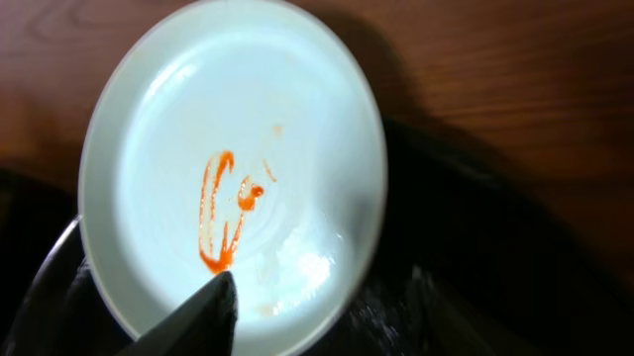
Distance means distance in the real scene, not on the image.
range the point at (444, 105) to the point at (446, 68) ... 21 mm
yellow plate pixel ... can't see any yellow plate
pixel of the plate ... (228, 148)
